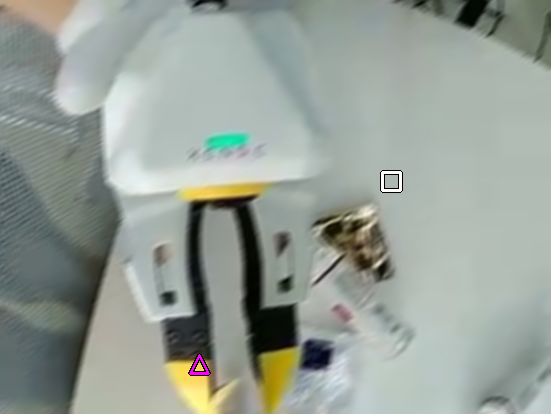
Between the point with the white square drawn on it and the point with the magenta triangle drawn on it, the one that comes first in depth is the point with the magenta triangle drawn on it.
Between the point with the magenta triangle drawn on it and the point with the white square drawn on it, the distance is twenty-three centimetres.
